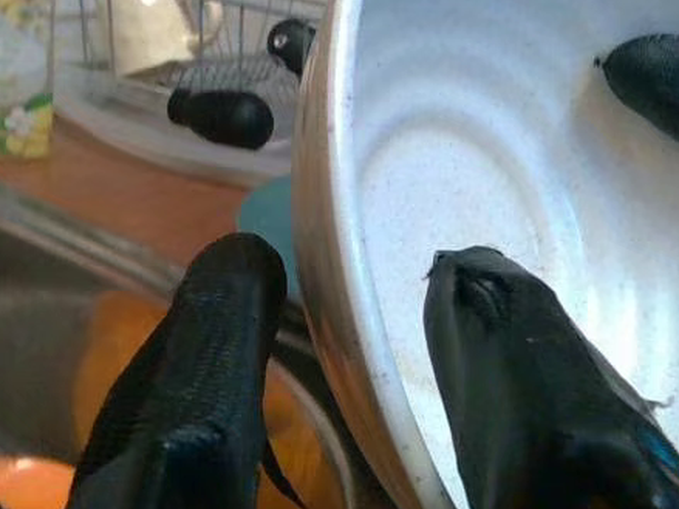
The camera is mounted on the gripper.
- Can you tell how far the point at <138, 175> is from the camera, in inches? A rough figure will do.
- around 17in
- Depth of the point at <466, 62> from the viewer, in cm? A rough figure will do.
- around 16cm
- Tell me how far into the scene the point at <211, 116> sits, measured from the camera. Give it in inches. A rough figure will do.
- around 17in
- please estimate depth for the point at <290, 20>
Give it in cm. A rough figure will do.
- around 64cm
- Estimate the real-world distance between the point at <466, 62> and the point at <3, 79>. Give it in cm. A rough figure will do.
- around 33cm
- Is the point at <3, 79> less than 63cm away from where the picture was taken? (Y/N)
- Y
